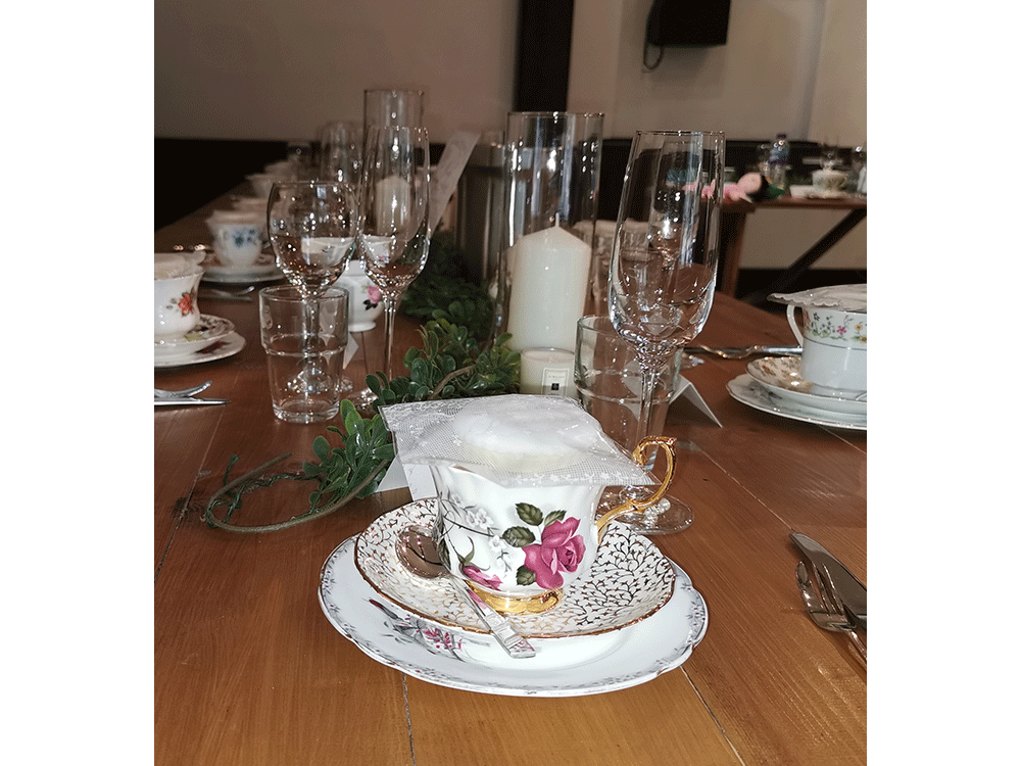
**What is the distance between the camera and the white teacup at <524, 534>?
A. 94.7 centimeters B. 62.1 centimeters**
B. 62.1 centimeters

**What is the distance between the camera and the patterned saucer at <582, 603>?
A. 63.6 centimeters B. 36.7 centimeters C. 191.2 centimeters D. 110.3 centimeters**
A. 63.6 centimeters

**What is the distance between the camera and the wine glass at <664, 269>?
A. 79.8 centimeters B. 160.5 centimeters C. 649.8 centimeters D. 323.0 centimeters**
A. 79.8 centimeters

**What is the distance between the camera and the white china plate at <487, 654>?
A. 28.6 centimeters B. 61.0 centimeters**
B. 61.0 centimeters

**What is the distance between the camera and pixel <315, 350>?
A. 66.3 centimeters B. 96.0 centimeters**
B. 96.0 centimeters

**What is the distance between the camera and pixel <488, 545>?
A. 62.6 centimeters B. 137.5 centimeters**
A. 62.6 centimeters

